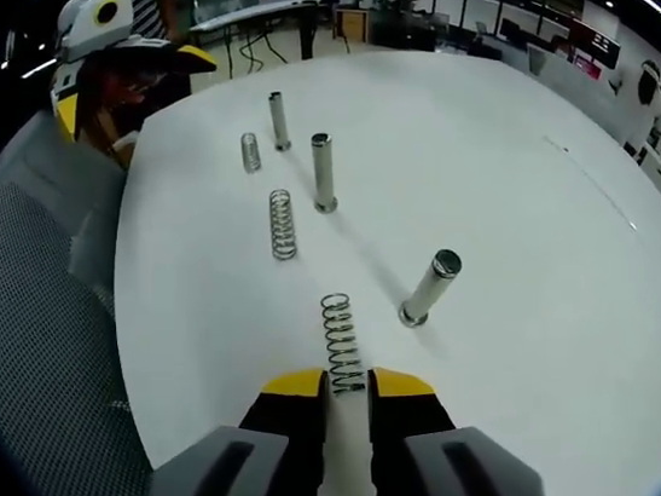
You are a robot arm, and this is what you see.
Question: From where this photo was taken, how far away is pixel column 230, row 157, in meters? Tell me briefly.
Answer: The distance between the lens and pixel column 230, row 157 is 0.233 m.

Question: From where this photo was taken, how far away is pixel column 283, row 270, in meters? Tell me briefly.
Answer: The distance between the lens and pixel column 283, row 270 is 0.155 m.

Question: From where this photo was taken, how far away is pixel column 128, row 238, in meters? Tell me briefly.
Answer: The distance between the lens and pixel column 128, row 238 is 0.182 m.

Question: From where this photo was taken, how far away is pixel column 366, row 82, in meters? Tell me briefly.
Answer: The distance between the lens and pixel column 366, row 82 is 0.349 m.

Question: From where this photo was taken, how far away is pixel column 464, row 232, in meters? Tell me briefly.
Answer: The distance between the lens and pixel column 464, row 232 is 0.166 m.

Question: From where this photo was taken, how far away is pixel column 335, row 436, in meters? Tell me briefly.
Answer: The distance between the lens and pixel column 335, row 436 is 0.099 m.

